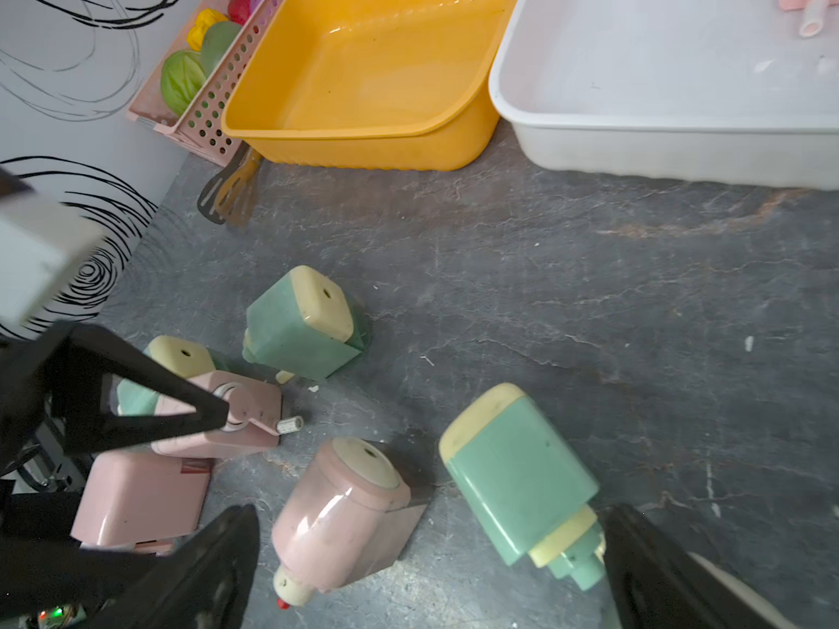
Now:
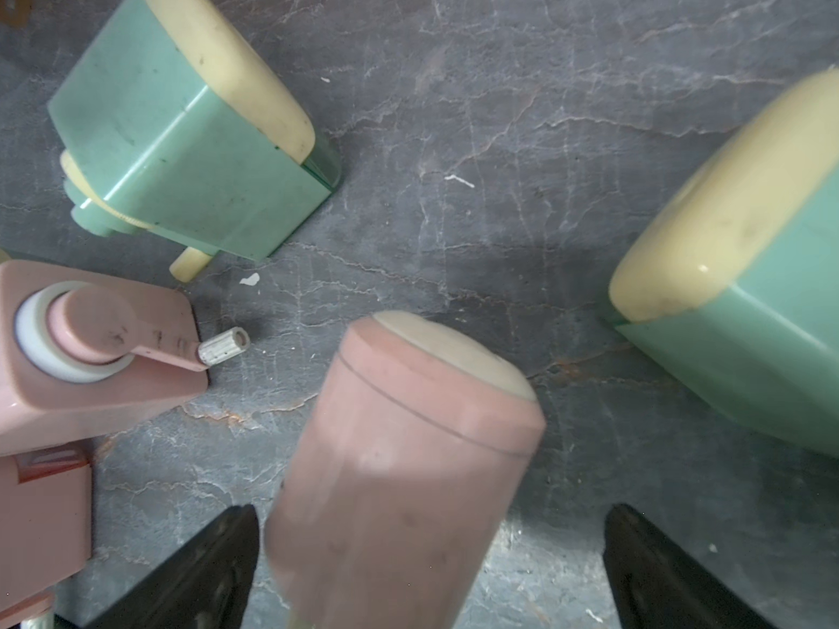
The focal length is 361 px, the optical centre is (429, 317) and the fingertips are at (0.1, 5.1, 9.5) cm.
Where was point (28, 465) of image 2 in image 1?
[185, 465]
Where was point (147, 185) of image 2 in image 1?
[273, 353]
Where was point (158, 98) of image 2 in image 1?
[285, 322]
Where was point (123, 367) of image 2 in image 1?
[242, 427]
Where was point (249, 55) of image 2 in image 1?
[326, 304]
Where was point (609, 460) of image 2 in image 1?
[469, 550]
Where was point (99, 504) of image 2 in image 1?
[208, 499]
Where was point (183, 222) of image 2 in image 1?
[283, 364]
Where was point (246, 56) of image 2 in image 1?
[323, 306]
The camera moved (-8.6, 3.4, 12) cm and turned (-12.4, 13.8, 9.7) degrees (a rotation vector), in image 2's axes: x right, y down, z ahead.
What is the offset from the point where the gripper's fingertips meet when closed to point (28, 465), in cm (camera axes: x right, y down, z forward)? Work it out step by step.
Same point in image 1: (185, 465)
Lens distortion: small, but non-square pixels can throw off triangulation
Depth ≈ 17.3 cm
Right of the camera ≈ -19.3 cm
Down from the camera ≈ 6.6 cm
From the fingertips = (right, down, depth) − fingertips = (-19.3, 6.6, 17.3) − (0.1, 5.1, 9.5) = (-19.4, 1.5, 7.8) cm
Would the fingertips close on that exact spot? no
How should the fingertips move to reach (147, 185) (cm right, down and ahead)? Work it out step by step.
Same point in image 1: (273, 353)
Lens distortion: small, but non-square pixels can throw off triangulation
Depth ≈ 11.6 cm
Right of the camera ≈ -9.1 cm
Down from the camera ≈ -4.0 cm
From the fingertips = (right, down, depth) − fingertips = (-9.1, -4.0, 11.6) − (0.1, 5.1, 9.5) = (-9.2, -9.1, 2.1) cm
Would the fingertips close on that exact spot? no
